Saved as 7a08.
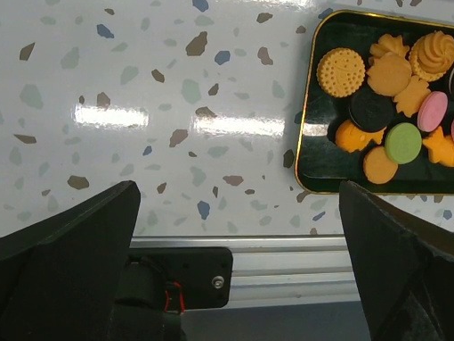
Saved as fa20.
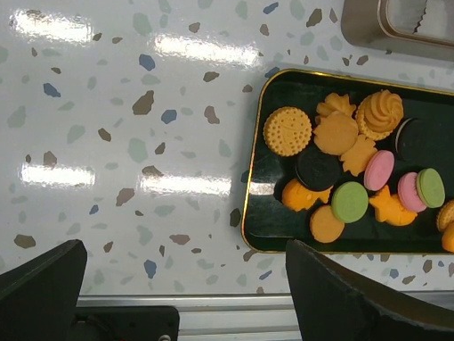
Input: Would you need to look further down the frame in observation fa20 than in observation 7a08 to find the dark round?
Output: yes
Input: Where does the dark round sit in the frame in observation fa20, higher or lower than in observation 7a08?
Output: lower
